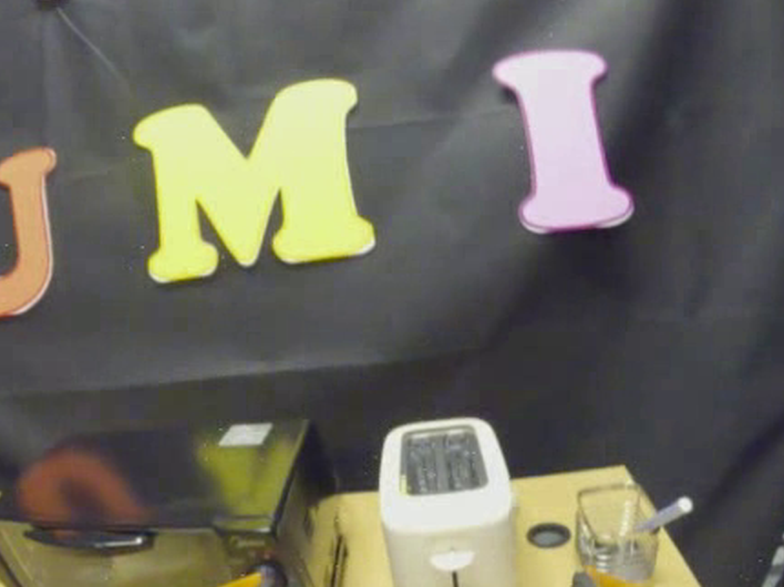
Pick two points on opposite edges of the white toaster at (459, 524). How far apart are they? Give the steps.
True size ≈ 12.3 cm
Opposite edges: (383, 531), (514, 520)
Apparent size = √((514 − 383)² + (531 − 520)²) = 131 px
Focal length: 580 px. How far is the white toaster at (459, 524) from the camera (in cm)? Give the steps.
Distance from the camera = focal length × true size / apparent size = 580 × 12.3 / 131 = 54.5 cm
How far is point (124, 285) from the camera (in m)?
0.871
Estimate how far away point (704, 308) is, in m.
0.838
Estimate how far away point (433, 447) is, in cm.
63.5
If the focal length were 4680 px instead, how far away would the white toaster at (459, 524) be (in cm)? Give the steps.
Distance from the camera = focal length × true size / apparent size = 4680 × 12.3 / 131 = 439.4 cm
